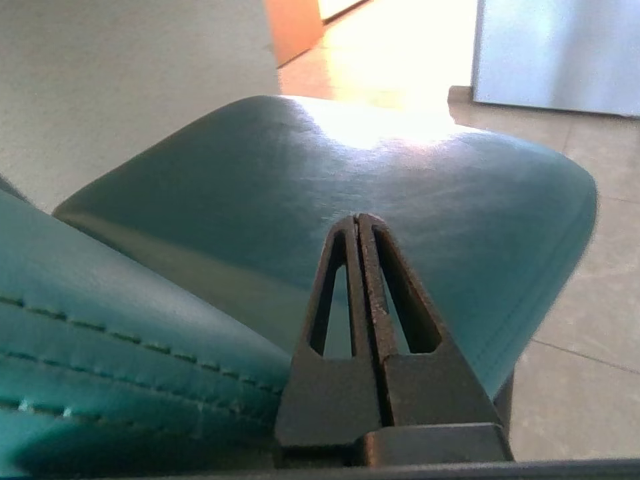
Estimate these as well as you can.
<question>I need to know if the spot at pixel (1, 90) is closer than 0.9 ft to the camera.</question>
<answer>no</answer>
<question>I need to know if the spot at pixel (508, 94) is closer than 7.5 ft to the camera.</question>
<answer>yes</answer>
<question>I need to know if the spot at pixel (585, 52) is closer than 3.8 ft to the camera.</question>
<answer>no</answer>
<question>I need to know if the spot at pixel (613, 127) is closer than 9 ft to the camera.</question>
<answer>yes</answer>
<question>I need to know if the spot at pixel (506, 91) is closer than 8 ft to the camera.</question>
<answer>yes</answer>
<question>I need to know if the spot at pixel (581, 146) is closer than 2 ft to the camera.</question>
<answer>no</answer>
